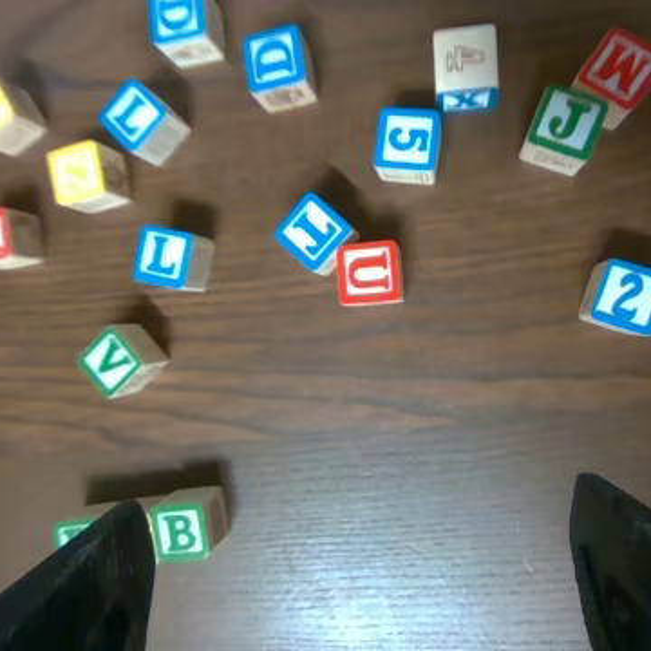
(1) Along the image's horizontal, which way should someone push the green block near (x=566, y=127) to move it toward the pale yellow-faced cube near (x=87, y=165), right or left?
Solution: Left.
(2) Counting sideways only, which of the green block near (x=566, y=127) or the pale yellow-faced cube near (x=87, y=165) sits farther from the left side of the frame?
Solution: The green block.
